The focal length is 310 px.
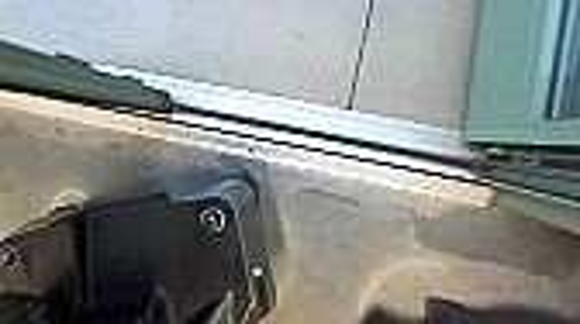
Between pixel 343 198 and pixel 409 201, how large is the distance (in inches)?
7.75

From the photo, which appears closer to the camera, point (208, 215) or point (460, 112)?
point (208, 215)

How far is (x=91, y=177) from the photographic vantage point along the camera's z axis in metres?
0.99

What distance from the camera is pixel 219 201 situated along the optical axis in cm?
70.2

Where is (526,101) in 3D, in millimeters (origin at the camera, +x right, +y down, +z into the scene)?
(563, -144, 735)

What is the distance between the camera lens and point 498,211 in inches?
36.64

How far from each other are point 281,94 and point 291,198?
1.056ft

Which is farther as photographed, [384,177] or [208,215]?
[384,177]

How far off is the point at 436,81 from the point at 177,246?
836mm

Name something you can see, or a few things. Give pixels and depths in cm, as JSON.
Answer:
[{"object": "threshold", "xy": [329, 143], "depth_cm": 94.5}]

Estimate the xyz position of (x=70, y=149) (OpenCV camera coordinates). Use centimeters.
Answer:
(-69.5, -3.9, 99.3)

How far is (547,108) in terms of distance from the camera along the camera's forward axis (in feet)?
2.35

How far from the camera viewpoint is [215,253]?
0.70m

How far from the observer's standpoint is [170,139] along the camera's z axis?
0.96 metres

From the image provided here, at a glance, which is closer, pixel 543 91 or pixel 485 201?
pixel 543 91

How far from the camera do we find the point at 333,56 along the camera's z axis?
0.94m

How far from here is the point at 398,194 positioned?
0.94 m

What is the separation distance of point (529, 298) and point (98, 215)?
127.1cm
